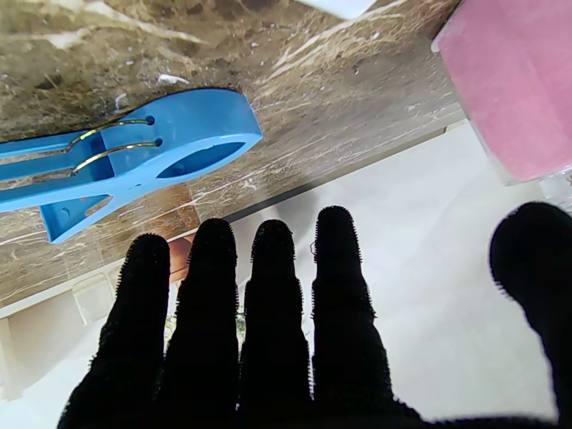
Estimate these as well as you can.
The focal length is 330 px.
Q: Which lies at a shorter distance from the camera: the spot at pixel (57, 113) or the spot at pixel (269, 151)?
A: spot at pixel (57, 113)
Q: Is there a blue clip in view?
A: Yes
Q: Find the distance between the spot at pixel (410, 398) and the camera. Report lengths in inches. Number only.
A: 23.4
